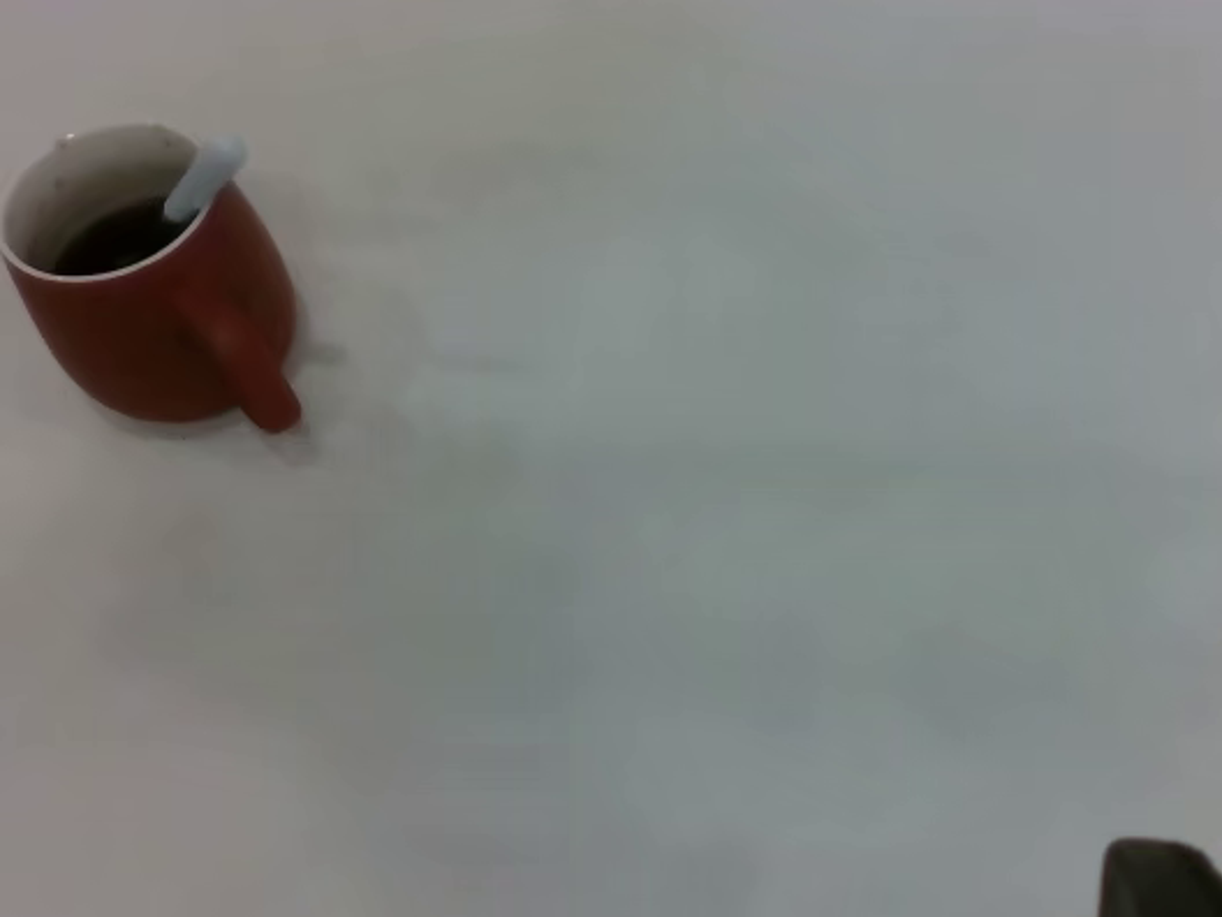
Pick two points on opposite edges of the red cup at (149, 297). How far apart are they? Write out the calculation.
Real size ≈ 9.1 cm
Opposite edges: (52, 350), (266, 234)
Size in pixels = √((266 − 52)² + (350 − 234)²) = 243 px
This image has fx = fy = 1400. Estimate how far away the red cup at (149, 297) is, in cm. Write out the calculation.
Depth = focal length × real size / size in pixels = 1400 × 9.1 / 243 = 52.4 cm
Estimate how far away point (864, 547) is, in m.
0.54
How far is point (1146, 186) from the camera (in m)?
0.63
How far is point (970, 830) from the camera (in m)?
0.48
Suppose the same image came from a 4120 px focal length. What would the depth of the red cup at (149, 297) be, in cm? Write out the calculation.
Depth = focal length × real size / size in pixels = 4120 × 9.1 / 243 = 154.3 cm
